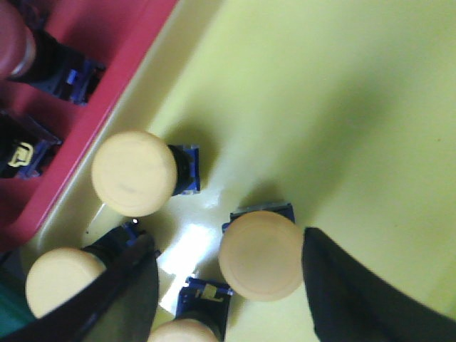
To bring the tool in line with the red cap, nudge it left.
To bring the tool in line with the red tray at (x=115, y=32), nudge it left.
To bring the tool in line with the yellow button at (x=260, y=252), nudge it right.
In the end effector's frame, the red tray's up/down displacement from the approach line is 70mm up.
